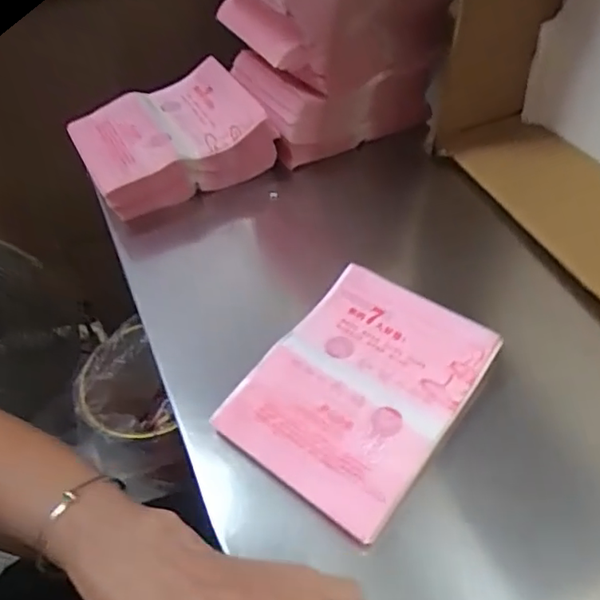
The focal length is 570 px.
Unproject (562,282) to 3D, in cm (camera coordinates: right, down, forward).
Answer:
(21.2, -1.5, 46.1)

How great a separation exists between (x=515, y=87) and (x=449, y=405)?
0.44 metres

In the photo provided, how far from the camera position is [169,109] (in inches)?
21.55

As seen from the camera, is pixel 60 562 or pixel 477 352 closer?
pixel 60 562

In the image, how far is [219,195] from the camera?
533mm

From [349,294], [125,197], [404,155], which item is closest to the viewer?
[349,294]

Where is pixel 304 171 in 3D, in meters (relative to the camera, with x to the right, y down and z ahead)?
(0.004, -0.123, 0.549)

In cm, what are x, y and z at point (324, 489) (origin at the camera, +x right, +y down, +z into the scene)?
(1.4, 11.3, 34.0)

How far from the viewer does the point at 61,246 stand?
0.94 m

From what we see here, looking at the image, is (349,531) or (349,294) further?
(349,294)

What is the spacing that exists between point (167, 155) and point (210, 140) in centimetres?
4.1

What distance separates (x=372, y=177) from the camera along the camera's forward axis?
559mm

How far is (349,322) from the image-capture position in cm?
41.3

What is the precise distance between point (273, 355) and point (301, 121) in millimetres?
231

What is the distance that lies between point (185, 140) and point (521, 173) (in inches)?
11.99

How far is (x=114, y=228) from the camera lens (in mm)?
512

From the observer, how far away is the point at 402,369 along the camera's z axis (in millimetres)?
390

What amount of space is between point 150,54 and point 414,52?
370 mm

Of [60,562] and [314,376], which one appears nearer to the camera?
[60,562]

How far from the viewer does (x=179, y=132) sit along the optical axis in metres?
0.51

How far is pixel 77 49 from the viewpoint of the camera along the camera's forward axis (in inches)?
29.72

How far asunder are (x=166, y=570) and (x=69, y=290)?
823mm

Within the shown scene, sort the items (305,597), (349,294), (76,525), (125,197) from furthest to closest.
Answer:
(125,197) → (349,294) → (76,525) → (305,597)
